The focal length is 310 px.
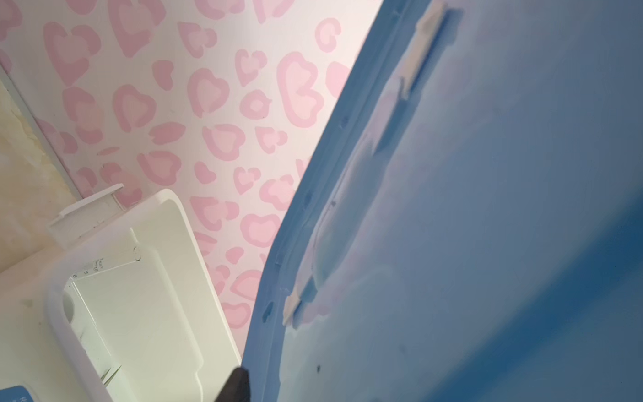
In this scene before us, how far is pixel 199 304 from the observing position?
16.80 inches

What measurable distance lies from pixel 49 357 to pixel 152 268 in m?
0.216

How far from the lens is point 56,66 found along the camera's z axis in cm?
39.7

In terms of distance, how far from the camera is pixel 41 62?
1.289ft

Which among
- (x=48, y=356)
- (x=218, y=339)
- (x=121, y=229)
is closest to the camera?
(x=48, y=356)

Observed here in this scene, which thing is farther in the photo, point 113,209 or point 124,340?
point 124,340

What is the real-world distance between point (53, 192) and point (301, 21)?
0.409m

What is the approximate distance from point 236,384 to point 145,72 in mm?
462

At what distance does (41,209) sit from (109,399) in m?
0.302

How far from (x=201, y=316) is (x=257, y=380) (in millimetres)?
374

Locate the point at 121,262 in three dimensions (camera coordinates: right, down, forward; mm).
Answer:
(-268, 77, 389)

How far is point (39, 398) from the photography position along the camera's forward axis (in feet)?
0.658

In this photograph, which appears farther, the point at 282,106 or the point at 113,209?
the point at 282,106

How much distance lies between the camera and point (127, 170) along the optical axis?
46.7 cm

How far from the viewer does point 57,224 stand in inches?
9.21

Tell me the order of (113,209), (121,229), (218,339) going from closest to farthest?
1. (121,229)
2. (113,209)
3. (218,339)

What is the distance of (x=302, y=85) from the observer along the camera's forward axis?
466 mm

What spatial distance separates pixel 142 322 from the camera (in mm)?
415

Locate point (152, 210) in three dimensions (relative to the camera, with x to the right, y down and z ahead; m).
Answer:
(-0.185, 0.010, 0.322)

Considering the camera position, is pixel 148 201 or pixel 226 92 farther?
pixel 226 92

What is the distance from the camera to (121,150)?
0.454 meters

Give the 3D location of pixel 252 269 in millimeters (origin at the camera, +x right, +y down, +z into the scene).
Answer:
(-133, 123, 578)

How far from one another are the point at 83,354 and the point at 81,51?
0.389 m
